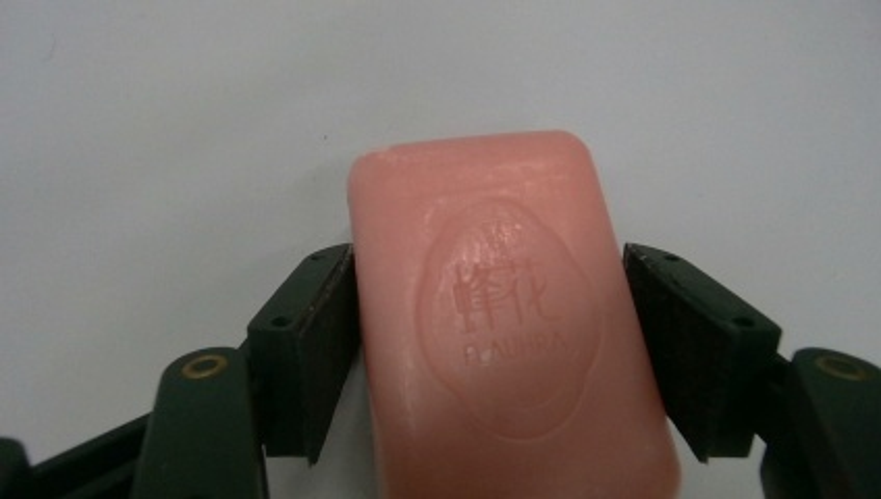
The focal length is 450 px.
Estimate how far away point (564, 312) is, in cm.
7.9
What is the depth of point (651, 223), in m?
0.120
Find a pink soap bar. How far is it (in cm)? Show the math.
Position in the image: (516, 402)
Endpoints: (365, 339), (631, 310)
Size in the image = sqrt((631 - 365)^2 + (339 - 310)^2) = 268 px
Actual size: about 4.9 cm
Depth = focal length * actual size / size in the image = 450 * 4.9 / 268 = 8.2 cm
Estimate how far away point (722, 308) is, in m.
0.071
